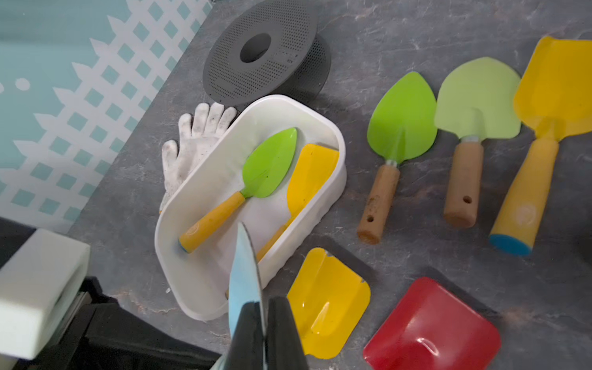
Prompt: For pixel column 85, row 52 and the yellow scoop near column 312, row 175, how much farther from the camera is the first?
Response: 15.9 centimetres behind.

Prompt: quick q: pixel column 372, row 167 under 17 centimetres from the cam? (yes/no)
Response: no

Prompt: How far away from the viewer does the green shovel near column 270, row 165 sit?
Response: The camera is 36.8 centimetres from the green shovel near column 270, row 165.

